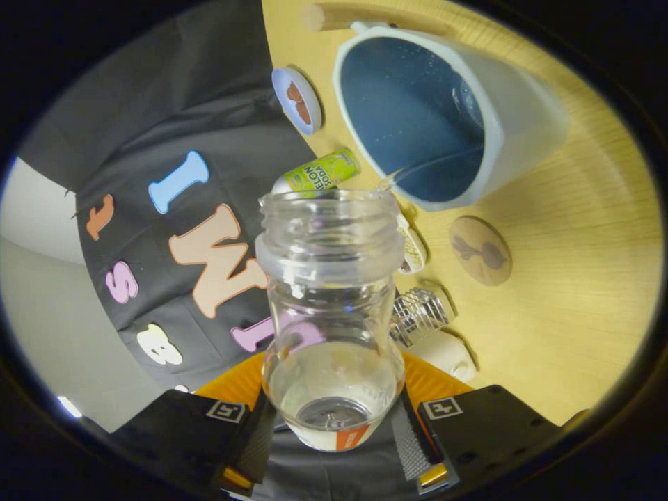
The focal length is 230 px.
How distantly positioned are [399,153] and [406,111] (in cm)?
3.2

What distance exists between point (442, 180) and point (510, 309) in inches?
8.62

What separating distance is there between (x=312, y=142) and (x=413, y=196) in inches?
21.14

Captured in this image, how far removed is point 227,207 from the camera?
0.735 m

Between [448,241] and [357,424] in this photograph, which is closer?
[357,424]

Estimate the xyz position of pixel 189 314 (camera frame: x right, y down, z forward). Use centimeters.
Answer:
(-57.5, 28.2, 73.9)

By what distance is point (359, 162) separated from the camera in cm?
35.9

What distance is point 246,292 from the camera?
749 millimetres

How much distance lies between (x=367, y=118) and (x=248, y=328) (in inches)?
33.00

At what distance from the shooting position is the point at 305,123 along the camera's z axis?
0.446 m

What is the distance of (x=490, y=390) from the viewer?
6.0 cm

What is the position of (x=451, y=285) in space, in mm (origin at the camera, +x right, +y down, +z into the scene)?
(171, 57, 297)

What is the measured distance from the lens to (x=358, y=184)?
428mm

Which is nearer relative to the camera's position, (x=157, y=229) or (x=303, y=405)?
(x=303, y=405)

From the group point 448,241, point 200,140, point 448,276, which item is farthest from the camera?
point 200,140

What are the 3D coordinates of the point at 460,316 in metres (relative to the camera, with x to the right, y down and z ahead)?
(0.202, 0.118, 0.309)

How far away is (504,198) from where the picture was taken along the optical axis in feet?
0.482

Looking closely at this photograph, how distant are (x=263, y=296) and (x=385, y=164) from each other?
74.4 centimetres

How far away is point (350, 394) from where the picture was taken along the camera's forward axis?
0.078 metres

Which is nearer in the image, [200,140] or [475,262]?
[475,262]

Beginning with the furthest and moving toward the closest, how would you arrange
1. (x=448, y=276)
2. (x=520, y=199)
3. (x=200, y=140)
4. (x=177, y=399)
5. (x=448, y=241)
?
(x=200, y=140), (x=448, y=276), (x=448, y=241), (x=520, y=199), (x=177, y=399)

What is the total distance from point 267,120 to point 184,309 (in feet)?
2.974

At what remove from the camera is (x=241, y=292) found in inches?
29.46
